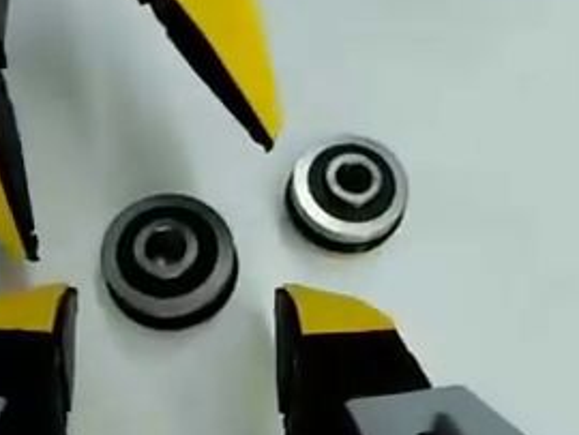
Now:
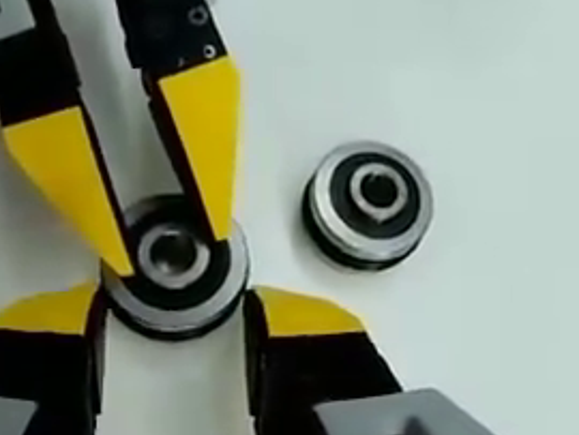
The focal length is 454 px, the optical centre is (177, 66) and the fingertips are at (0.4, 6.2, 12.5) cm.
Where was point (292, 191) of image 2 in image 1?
[274, 184]
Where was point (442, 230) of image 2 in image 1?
[423, 212]
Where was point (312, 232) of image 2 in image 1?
[294, 220]
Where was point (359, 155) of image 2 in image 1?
[335, 147]
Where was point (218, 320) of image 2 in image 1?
[213, 306]
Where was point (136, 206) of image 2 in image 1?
[133, 207]
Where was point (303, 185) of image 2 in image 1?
[285, 178]
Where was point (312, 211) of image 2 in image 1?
[293, 201]
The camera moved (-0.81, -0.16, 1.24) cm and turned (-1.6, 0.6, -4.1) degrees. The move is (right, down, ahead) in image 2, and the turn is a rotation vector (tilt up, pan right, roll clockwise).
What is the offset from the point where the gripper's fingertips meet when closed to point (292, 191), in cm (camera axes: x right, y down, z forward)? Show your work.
Match in image 1: (274, 184)
Lens distortion: small
Without the rotation = (274, 184) rotated by (1.6, -0.6, 4.1) degrees = (260, 177)
Disparity in x = 260 - 292 = -32 px
Pixels from centre = 260 - 177 = 83 px
Depth = (focal length * move right - pixels from centre * move ahead) / disparity = (454 * (-0.81) - 83 * 1.24) / (-32) = (-367.74 - 102.92) / (-32) = -470.66 / (-32) = 14.7 cm
Right of the camera ≈ 3.9 cm
Down from the camera ≈ 4.3 cm
Offset = (right, down, depth) - fingertips = (3.9, 4.3, 14.7) - (0.4, 6.2, 12.5) = (3.5, -1.9, 2.2) cm
Between the fingers? no
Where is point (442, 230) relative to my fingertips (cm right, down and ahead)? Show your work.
Match in image 1: (423, 212)
Lens distortion: too large to triangulate
Estimated depth ≈ 13.3 cm
Right of the camera ≈ 9.4 cm
Down from the camera ≈ 5.8 cm
Offset = (right, down, depth) - fingertips = (9.4, 5.8, 13.3) - (0.4, 6.2, 12.5) = (9.0, -0.4, 0.8) cm
Between the fingers? no
